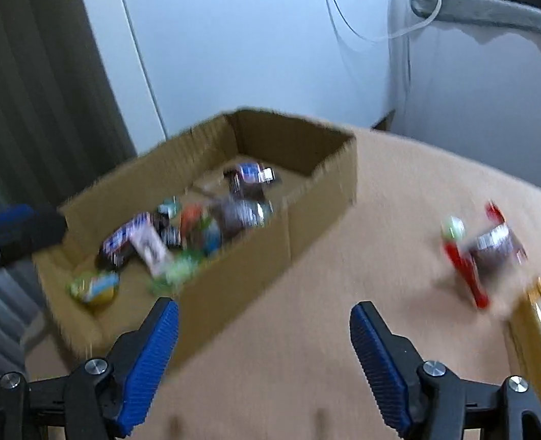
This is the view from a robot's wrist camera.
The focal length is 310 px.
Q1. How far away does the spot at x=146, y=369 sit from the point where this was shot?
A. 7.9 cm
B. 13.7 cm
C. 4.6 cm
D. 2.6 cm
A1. A.

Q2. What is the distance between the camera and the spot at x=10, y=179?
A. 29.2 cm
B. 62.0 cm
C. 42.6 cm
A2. A.

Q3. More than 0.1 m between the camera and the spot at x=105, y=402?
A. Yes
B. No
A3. B.

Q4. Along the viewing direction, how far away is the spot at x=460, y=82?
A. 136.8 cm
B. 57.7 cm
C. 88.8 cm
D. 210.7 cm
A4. B.

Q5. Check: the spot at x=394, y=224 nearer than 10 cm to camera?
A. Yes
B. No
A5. B.

